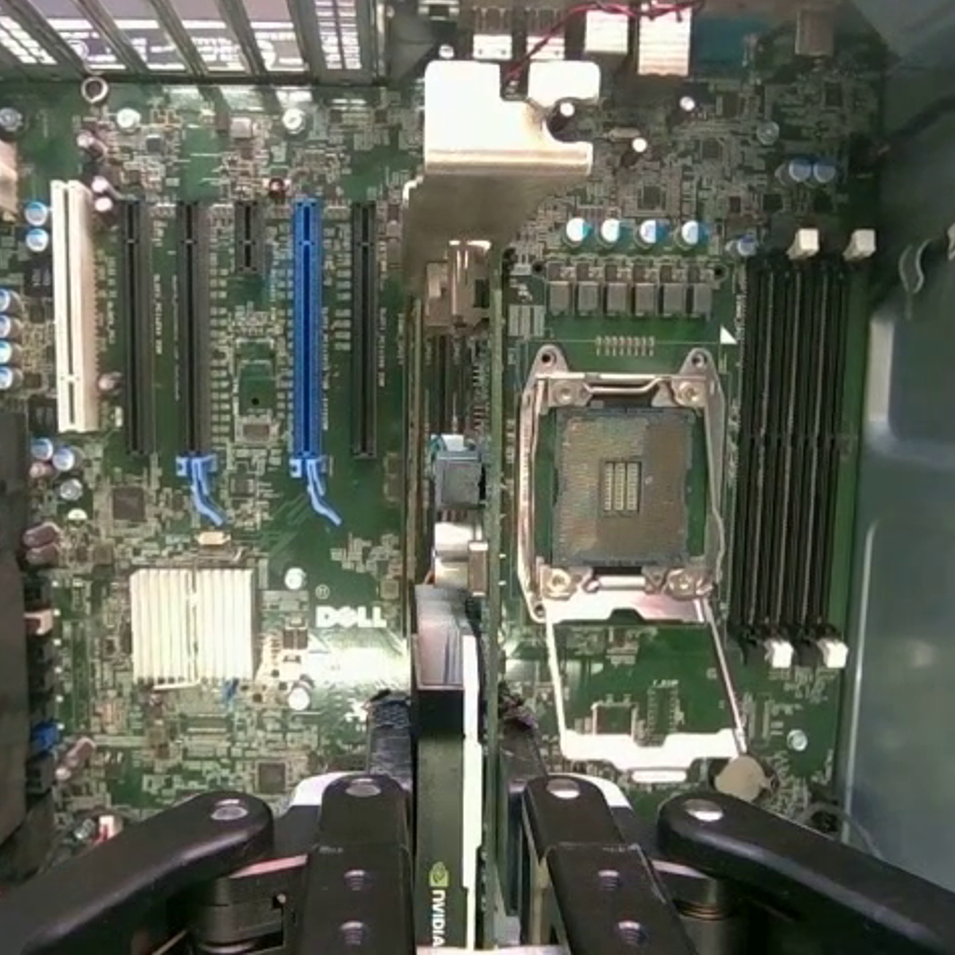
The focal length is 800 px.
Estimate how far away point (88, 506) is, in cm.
29.3
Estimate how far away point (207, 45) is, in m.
0.25
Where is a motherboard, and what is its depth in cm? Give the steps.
Position in the image: (239, 393)
Opposite edges: (30, 424), (858, 415)
Span in the image = √((858 − 30)² + (424 − 415)²) = 828 px
Physical span ≈ 30.5 cm
Distance from the camera = focal length × physical span / span in the image = 800 × 30.5 / 828 = 29.5 cm
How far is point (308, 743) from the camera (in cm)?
30.4
